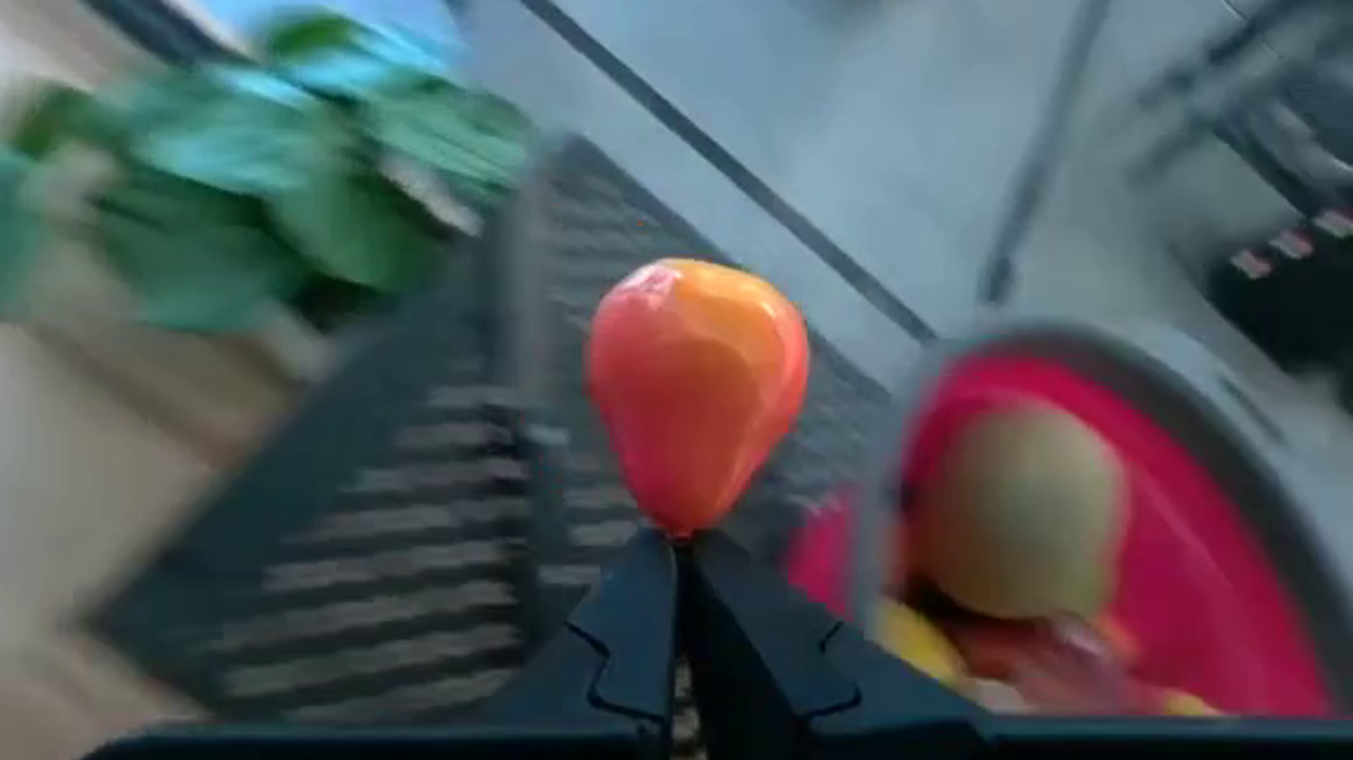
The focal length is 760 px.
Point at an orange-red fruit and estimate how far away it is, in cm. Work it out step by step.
Pixel: (697, 387)
Edges: (620, 466), (761, 278)
Size in pixels = sqrt((761 - 620)^2 + (466 - 278)^2) = 235 px
Real size ≈ 3.1 cm
Depth = focal length * real size / size in pixels = 760 * 3.1 / 235 = 10.0 cm
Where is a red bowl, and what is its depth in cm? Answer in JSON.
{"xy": [1165, 542], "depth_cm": 25.0}
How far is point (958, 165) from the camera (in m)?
2.484
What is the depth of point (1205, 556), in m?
0.248
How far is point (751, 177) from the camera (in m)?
1.992
